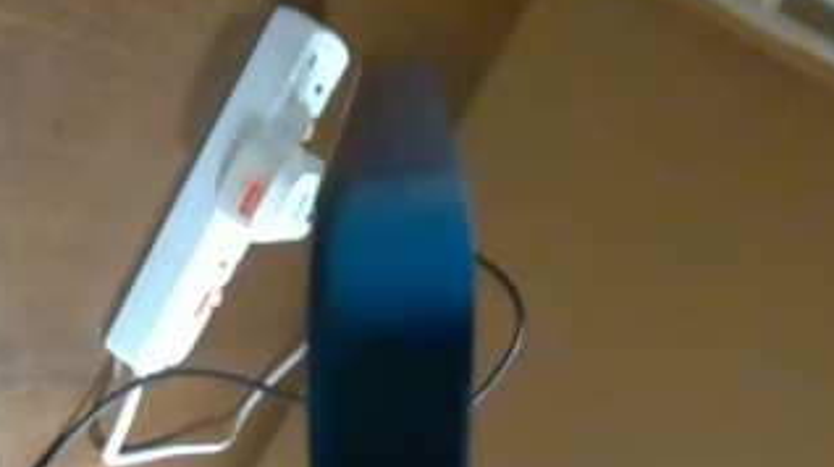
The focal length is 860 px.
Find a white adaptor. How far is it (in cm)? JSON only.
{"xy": [242, 203], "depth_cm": 41.7}
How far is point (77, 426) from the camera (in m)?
0.491
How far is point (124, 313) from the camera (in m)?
0.461
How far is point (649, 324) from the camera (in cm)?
76.5
